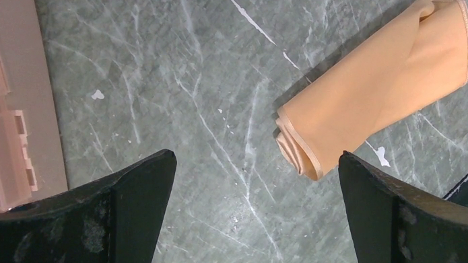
- What about the shiny peach-tan satin napkin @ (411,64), within 40 cm of the jaw tips? Write 1 for yes and 0 for no.
- 1
